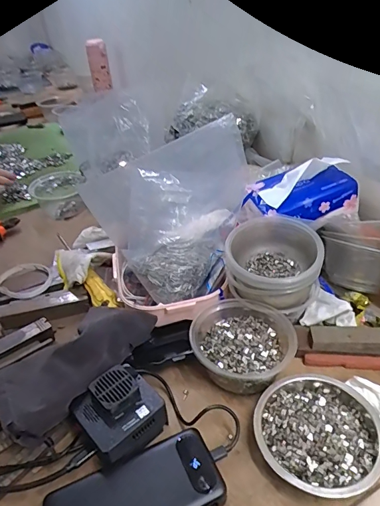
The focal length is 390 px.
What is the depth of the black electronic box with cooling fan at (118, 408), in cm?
41.1
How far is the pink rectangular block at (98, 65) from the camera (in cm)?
122.5
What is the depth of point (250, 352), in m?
0.444
